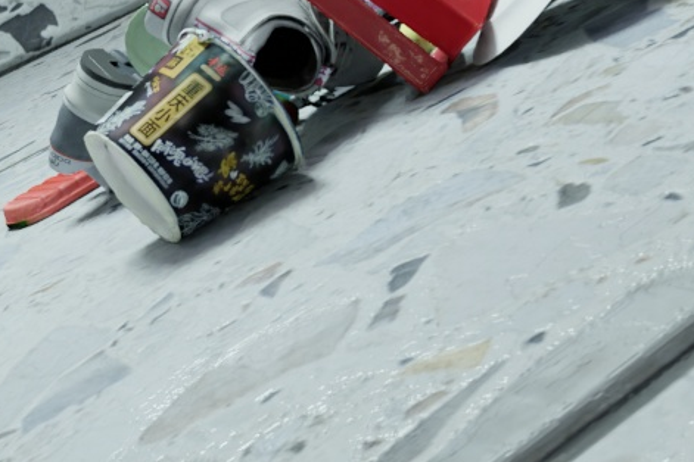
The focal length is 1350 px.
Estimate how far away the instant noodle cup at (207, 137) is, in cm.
100.4
